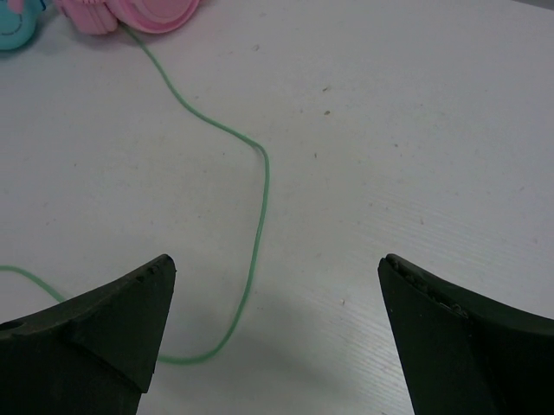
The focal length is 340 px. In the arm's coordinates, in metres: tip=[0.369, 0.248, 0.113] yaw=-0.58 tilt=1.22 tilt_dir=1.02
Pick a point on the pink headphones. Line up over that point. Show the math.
Pink headphones: pixel (93, 16)
Spot straight below the gripper: (289, 300)
Error right in the picture ≈ -0.179 m
Error up in the picture ≈ 0.255 m
Picture right, in the arm's axes = (cos(yaw), sin(yaw)) = (cos(-0.58), sin(-0.58)) = (0.836, -0.548)
Picture up, in the arm's axes = (-sin(yaw), cos(yaw)) = (0.548, 0.836)
Move = error right × picture right + error up × picture up = -0.179 × (0.836, -0.548) + 0.255 × (0.548, 0.836) = (-0.010, 0.311) m
New position = tip + move = (0.369, 0.248) + (-0.010, 0.311) = (0.359, 0.559) m
Length of the move = √((-0.010)² + 0.311²) = 0.311 m
Lined up already (within 0.02 m)? 0.311 ≥ 0.02, so no
